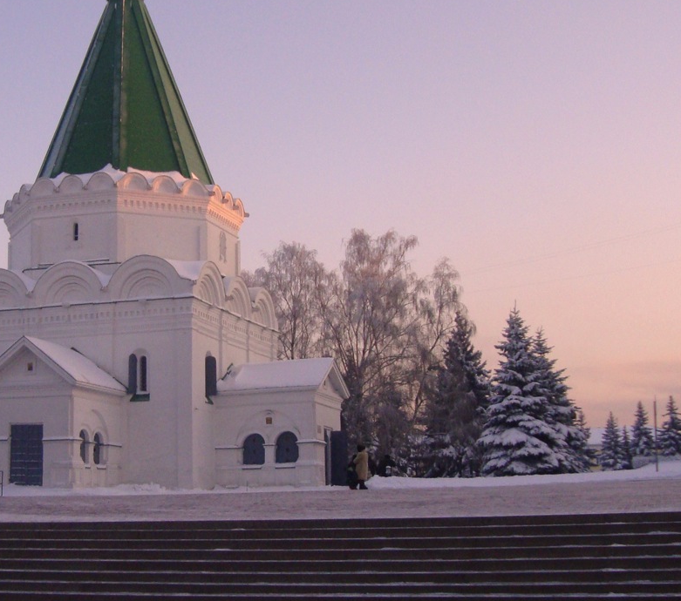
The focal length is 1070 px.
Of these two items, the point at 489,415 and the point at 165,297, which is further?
the point at 489,415

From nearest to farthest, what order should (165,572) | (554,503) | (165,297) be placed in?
(165,572)
(554,503)
(165,297)

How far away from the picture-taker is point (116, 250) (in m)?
35.7

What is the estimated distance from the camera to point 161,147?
124 ft

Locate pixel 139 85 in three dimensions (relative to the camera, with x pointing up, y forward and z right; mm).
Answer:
(7736, 38425, -7231)

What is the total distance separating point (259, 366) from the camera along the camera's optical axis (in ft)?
117

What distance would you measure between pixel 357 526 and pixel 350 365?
29467 mm

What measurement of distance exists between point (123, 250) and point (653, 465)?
27.4 m

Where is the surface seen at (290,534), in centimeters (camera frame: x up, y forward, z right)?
(-313, 1422, -67)

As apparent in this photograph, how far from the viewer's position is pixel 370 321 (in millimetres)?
42964

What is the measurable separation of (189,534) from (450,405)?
3010 centimetres

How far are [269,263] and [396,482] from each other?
711 inches

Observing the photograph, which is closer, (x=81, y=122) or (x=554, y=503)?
(x=554, y=503)

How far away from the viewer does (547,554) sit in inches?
494

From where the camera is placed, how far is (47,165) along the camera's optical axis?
3838 cm

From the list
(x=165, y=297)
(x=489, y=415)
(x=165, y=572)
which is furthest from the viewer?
(x=489, y=415)

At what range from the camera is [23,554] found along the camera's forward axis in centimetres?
1447

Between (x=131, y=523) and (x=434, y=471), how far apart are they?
30191 mm

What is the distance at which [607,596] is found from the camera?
10888 mm

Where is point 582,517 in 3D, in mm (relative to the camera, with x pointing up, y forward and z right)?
(-2728, 13513, 3029)

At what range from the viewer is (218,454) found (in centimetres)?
3396

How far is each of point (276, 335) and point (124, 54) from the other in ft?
38.7
